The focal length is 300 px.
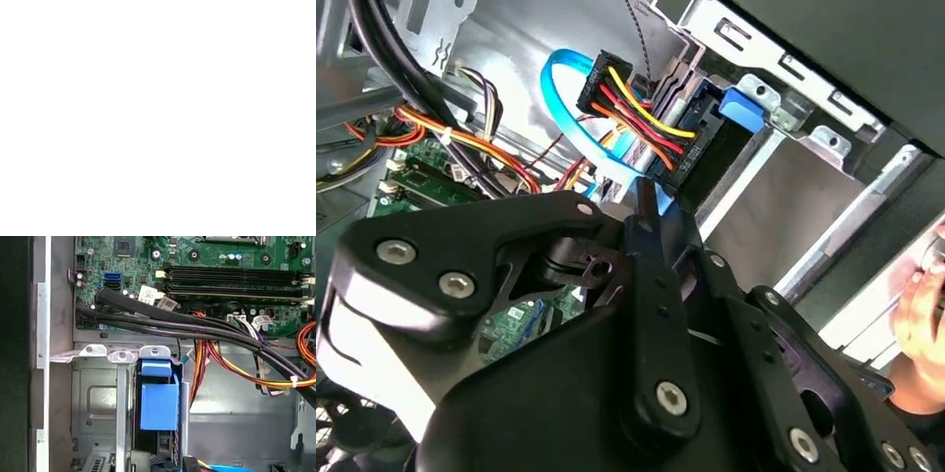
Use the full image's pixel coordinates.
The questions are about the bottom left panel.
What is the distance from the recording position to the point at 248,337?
0.25 meters

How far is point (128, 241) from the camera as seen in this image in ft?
0.98

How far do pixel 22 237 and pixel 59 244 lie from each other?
0.12 metres

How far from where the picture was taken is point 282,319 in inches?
12.23

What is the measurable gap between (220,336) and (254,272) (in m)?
0.10

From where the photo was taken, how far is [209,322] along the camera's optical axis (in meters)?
0.24

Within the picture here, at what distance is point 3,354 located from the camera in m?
0.14

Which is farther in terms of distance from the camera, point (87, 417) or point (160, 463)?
point (87, 417)

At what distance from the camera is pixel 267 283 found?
0.982 ft

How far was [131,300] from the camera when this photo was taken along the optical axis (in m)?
0.23

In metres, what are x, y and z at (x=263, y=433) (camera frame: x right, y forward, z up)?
(0.118, 0.332, -0.089)

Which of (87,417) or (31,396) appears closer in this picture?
(31,396)

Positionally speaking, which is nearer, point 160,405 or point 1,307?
point 1,307

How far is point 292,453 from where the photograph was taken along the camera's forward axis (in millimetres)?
334

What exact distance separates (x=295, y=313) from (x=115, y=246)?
0.20m

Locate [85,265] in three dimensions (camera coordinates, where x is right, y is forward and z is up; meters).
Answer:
(-0.072, 0.293, 0.088)

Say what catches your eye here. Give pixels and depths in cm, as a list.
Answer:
- disk (158, 407): 16.6 cm

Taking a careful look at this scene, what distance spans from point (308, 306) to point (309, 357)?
7.2 centimetres
